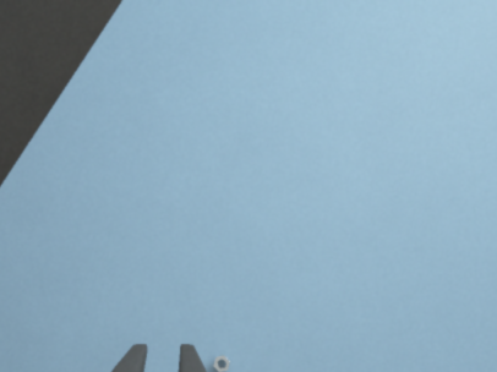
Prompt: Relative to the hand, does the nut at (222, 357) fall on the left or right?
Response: Right

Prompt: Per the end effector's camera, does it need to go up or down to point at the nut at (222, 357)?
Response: Down

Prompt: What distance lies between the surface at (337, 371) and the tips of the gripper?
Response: 27.8 centimetres

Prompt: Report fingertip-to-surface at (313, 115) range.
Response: 33.4 centimetres

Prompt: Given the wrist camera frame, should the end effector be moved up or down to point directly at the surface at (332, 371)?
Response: Down

